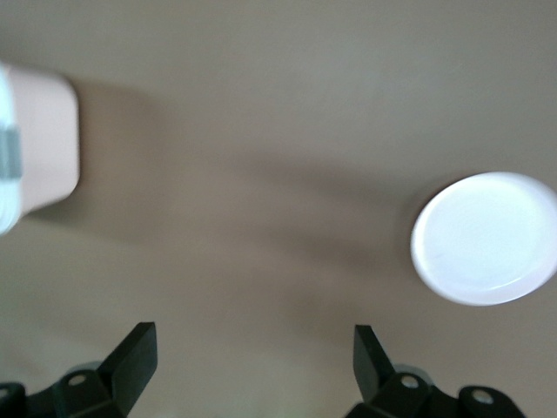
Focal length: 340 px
**Which direction and how far sideways to align the fingertips with the white plate near (484, 243), in centimetres? A rough figure will do. Number only. Use signs: + is right.**
+30

**Question for the scene: gripper goes 49 cm ahead in its facing direction — is the white plate near (484, 243) still beyond it?**
no

